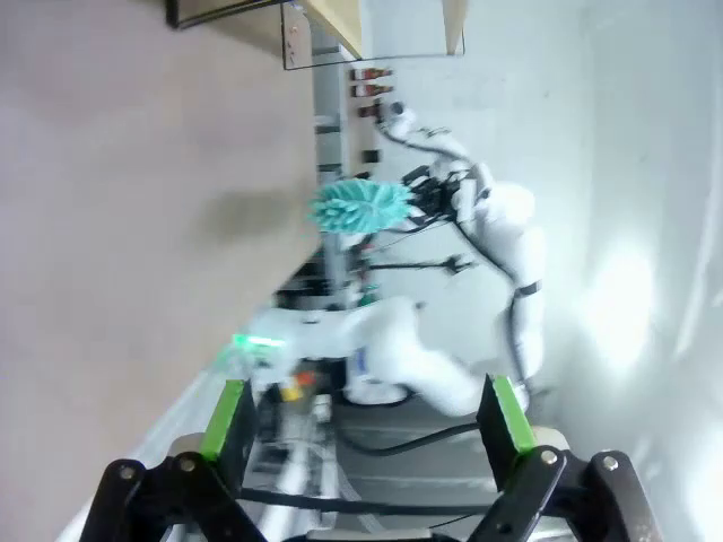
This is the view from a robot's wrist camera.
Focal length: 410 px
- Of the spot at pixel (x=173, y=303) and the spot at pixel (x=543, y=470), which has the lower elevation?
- Of the spot at pixel (x=173, y=303) and the spot at pixel (x=543, y=470), the spot at pixel (x=173, y=303) is lower.
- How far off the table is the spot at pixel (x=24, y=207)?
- The spot at pixel (x=24, y=207) is 0 millimetres above the table.
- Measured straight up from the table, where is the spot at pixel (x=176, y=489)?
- Measured up from the table, the spot at pixel (x=176, y=489) is at 223 millimetres.
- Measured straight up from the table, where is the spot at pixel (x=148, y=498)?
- Measured up from the table, the spot at pixel (x=148, y=498) is at 216 millimetres.
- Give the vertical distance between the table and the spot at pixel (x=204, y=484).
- Relative to the table, the height of the spot at pixel (x=204, y=484) is 231 millimetres.
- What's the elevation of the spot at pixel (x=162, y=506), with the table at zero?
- Measured up from the table, the spot at pixel (x=162, y=506) is at 219 millimetres.
